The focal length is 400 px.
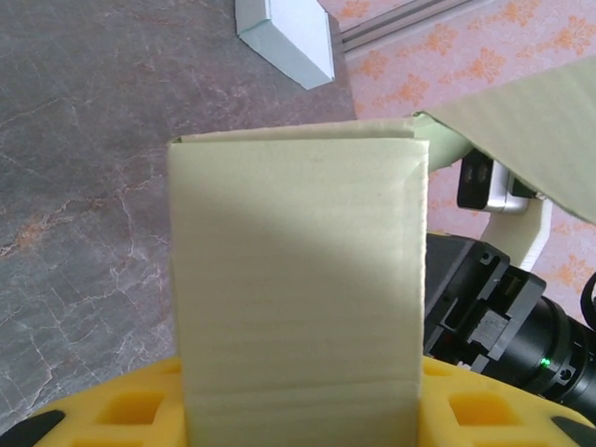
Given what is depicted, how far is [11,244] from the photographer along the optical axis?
20.1cm

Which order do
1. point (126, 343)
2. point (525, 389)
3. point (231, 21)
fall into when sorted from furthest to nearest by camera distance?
point (231, 21) → point (126, 343) → point (525, 389)

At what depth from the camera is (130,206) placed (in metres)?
0.267

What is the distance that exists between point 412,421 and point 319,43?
502 mm

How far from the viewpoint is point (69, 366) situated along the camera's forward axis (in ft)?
0.706

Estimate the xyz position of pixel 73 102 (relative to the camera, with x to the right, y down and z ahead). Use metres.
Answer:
(-0.140, -0.075, 0.244)

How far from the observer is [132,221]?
0.267 meters

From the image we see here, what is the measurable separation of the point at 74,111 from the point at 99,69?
1.57 inches

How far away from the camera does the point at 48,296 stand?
0.696 feet

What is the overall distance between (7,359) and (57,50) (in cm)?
17.9

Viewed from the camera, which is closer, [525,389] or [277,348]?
[277,348]

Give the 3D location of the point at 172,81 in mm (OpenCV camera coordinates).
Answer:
(-102, -116, 322)

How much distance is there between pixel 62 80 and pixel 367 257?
25.4 cm

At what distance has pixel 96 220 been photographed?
9.59 inches

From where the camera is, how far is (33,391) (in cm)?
19.9

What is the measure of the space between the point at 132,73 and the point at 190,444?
0.287 metres

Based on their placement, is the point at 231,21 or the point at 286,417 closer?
the point at 286,417

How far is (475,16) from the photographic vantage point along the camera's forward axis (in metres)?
0.652

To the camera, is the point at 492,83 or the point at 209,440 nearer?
the point at 209,440

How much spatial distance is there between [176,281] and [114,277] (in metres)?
0.213

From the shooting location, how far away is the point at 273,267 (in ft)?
0.200

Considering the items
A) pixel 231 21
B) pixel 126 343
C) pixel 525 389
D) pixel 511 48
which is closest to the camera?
pixel 525 389

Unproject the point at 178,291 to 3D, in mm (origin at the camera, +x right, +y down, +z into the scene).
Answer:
(-18, 10, 61)
